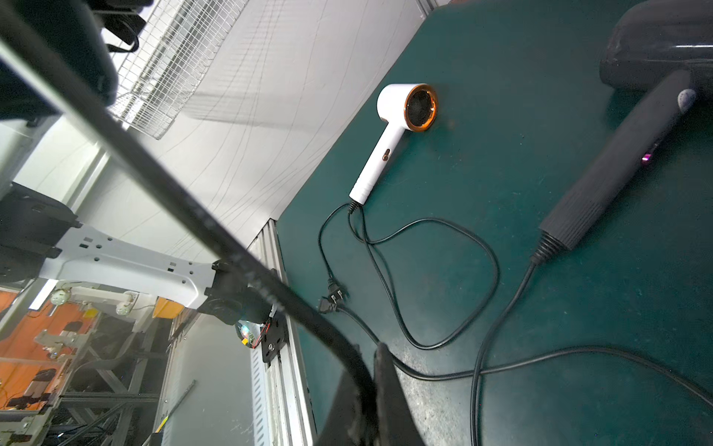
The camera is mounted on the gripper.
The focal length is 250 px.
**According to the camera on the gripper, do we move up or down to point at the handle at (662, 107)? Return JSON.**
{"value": "up"}

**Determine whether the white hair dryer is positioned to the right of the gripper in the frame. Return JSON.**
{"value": true}

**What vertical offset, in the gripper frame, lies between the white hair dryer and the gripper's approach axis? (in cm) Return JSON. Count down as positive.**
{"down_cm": -5.8}

